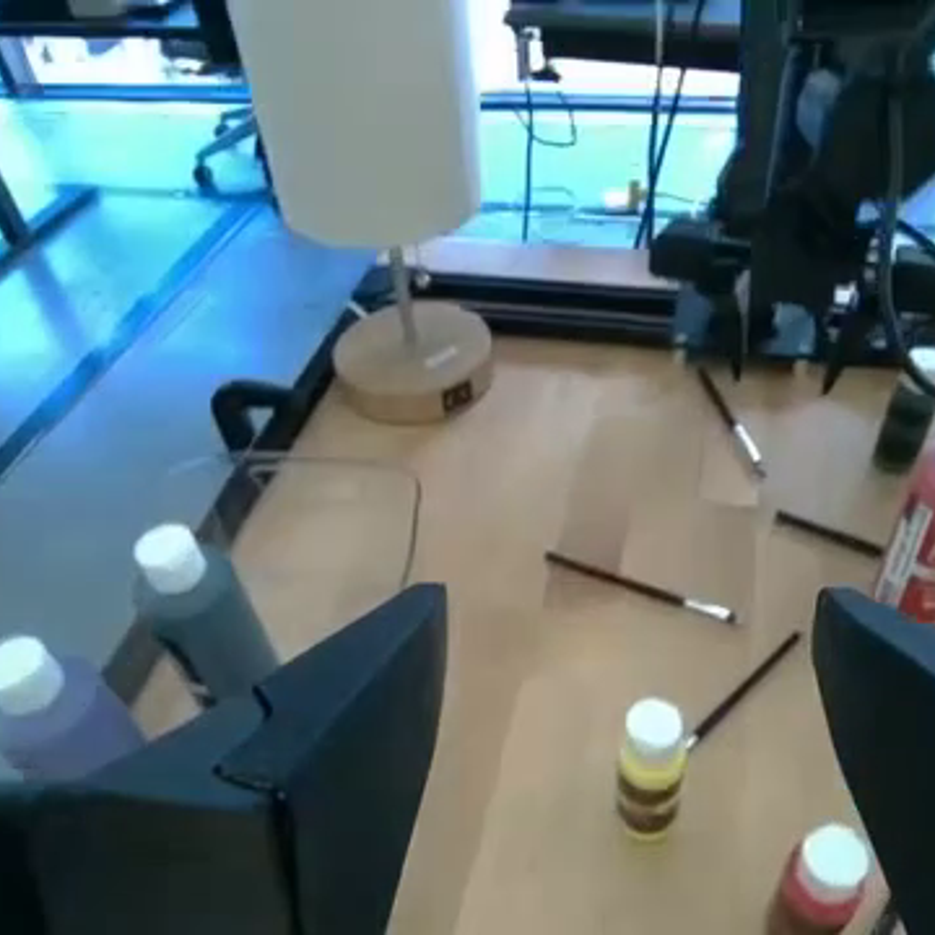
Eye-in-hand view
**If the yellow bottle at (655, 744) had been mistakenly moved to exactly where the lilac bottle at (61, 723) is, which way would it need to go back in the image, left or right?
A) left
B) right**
B) right

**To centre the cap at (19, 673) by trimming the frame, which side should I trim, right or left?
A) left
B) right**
B) right

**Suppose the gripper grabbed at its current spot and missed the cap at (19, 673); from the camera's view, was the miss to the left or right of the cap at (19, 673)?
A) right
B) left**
A) right

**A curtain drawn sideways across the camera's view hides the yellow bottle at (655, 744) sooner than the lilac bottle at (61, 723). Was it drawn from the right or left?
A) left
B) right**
B) right

